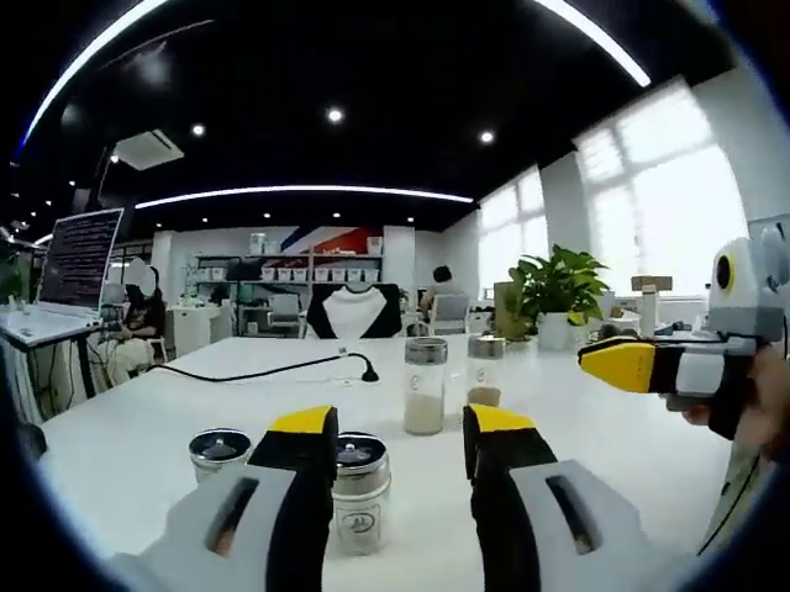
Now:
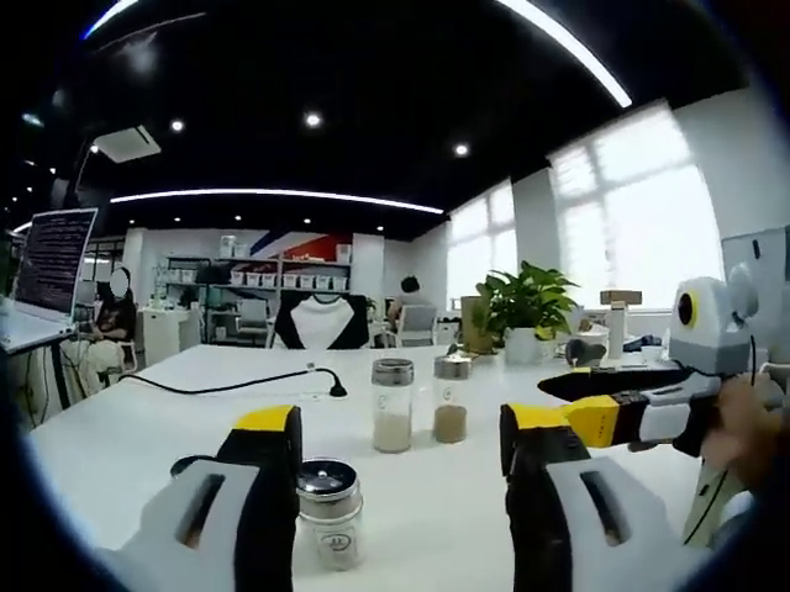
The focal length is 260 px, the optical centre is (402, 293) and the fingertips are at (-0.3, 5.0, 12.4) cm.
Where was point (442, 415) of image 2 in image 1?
[475, 396]
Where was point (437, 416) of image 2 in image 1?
[470, 398]
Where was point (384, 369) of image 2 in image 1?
[418, 347]
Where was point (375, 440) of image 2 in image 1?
[407, 423]
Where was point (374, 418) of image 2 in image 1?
[406, 400]
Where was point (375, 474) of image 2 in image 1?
[406, 455]
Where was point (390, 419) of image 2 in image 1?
[422, 400]
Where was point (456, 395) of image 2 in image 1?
[489, 376]
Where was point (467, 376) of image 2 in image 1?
[501, 355]
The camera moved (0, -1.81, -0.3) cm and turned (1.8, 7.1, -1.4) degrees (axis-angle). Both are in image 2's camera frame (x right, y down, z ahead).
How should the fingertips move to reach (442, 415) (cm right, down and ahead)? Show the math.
Match in image 1: (475, 396)
Lens distortion: too large to triangulate
Depth: about 32.9 cm
Right of the camera: about 5.5 cm
Down from the camera: about 16.9 cm
From the fingertips = (right, down, depth) - fingertips = (5.5, 16.9, 32.9) - (-0.3, 5.0, 12.4) = (5.8, 11.9, 20.5) cm
Is that point where the fingertips would close? no
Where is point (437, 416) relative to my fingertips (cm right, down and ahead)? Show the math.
Match in image 1: (470, 398)
Lens distortion: too large to triangulate
Depth: about 33.4 cm
Right of the camera: about 4.9 cm
Down from the camera: about 17.3 cm
From the fingertips = (right, down, depth) - fingertips = (4.9, 17.3, 33.4) - (-0.3, 5.0, 12.4) = (5.2, 12.3, 21.0) cm
Is that point where the fingertips would close? no
